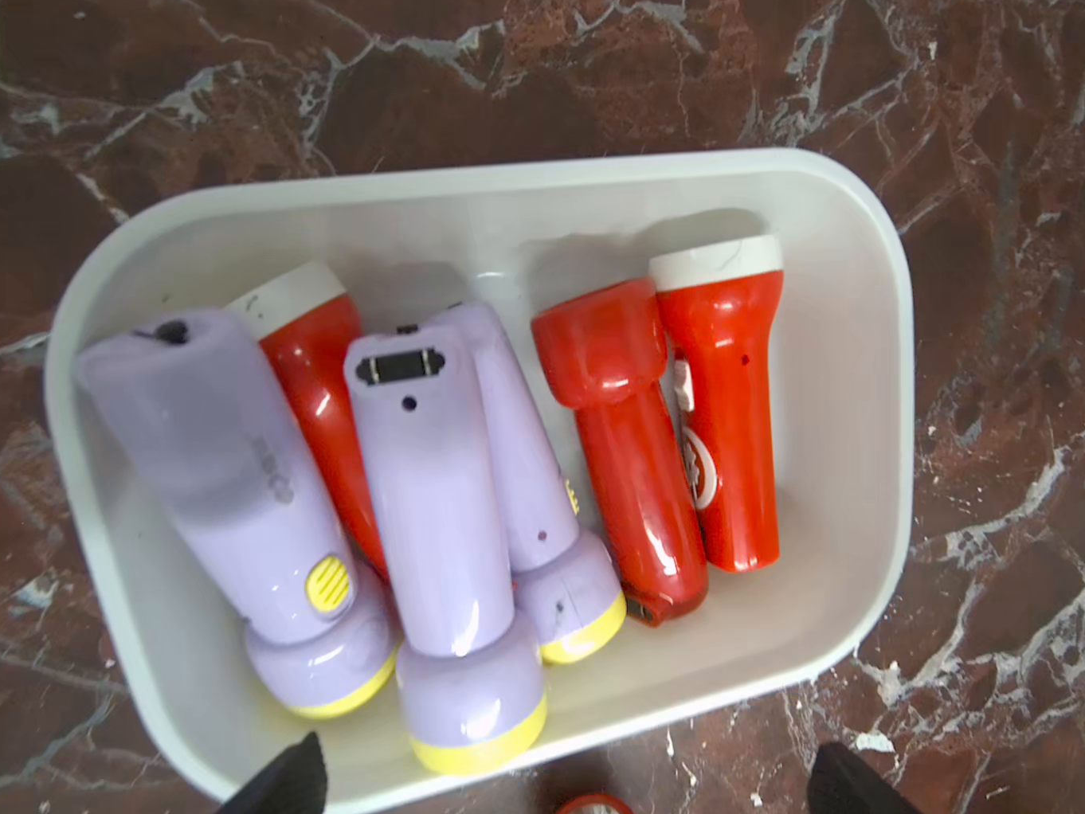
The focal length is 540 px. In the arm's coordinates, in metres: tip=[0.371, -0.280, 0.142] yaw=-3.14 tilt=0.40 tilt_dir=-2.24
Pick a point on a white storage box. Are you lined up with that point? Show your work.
White storage box: pixel (871, 323)
Where the gripper would land: (507, 610)
Error right in the image ≈ 0.129 m
Error up in the image ≈ 0.082 m
Image right, in the arm's axes = (cos(yaw), sin(yaw)) = (cos(-3.14), sin(-3.14)) = (-1.000, -0.002)
Image up, in the arm's axes = (-sin(yaw), cos(yaw)) = (0.002, -1.000)
Move = error right × image right + error up × image up = 0.129 × (-1.000, -0.002) + 0.082 × (0.002, -1.000) = (-0.129, -0.082) m
Target = tip + move = (0.371, -0.280) + (-0.129, -0.082) = (0.242, -0.362) m
Distance to move = √((-0.129)² + (-0.082)²) = 0.153 m
Lined up (within 0.02 m)? 0.153 ≥ 0.02, so no
